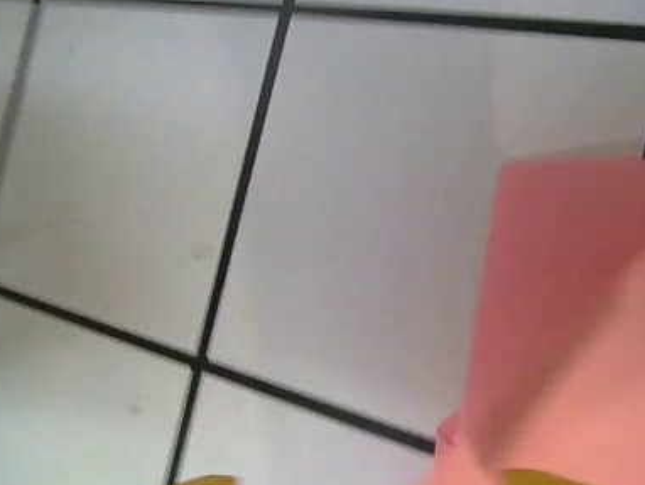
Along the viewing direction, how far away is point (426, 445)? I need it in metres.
0.152 metres
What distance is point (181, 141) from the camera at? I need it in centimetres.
19.5 centimetres
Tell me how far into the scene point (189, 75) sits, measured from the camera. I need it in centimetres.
19.7 centimetres
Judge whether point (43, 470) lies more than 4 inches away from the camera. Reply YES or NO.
YES
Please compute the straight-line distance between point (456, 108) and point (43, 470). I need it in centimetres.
16.0 centimetres
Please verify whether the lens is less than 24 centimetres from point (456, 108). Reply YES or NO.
YES
